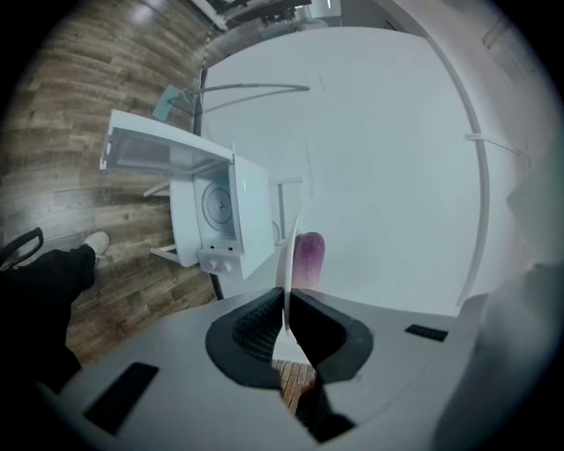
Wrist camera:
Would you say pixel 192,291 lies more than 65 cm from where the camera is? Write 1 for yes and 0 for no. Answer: 1
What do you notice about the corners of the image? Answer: The corners are darkened, as is typical of a wide fisheye lens.
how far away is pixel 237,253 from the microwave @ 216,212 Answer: 25.3 cm
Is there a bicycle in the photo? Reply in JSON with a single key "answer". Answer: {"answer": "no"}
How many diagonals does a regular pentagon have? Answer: A regular pentagon has five diagonals.
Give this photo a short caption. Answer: Gripper view near an open microwave
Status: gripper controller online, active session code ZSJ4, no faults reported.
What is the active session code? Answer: The active session code is ZSJ4.
